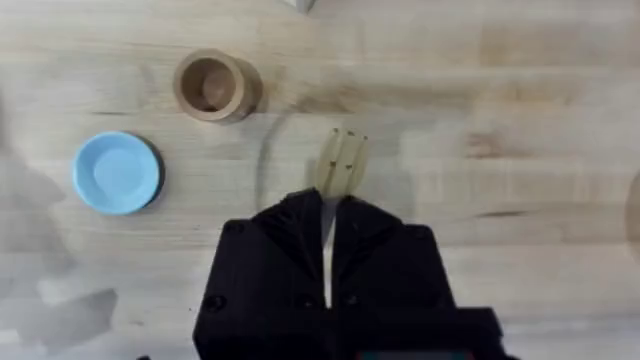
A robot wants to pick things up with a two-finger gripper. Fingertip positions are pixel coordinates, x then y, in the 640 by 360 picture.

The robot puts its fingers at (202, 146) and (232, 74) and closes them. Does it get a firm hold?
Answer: No

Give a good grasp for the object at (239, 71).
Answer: [[196, 129], [240, 51]]

